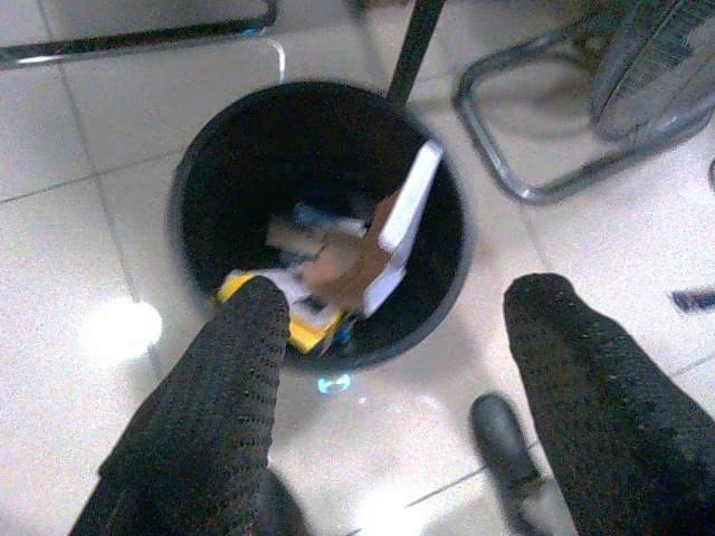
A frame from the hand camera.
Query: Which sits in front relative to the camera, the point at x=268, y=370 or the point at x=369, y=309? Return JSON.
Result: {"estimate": "point at x=268, y=370"}
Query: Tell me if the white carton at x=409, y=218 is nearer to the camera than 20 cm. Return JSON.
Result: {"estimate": false}
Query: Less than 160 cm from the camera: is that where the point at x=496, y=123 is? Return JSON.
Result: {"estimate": true}
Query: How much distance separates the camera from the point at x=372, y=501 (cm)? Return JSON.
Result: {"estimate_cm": 57.2}
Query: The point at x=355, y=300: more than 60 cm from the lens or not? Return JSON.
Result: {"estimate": false}
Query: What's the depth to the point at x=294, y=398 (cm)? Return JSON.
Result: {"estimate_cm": 58.1}
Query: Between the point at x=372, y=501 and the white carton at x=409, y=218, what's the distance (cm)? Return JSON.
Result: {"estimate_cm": 39.5}
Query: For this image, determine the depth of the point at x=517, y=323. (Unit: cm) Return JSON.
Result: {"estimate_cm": 9.8}
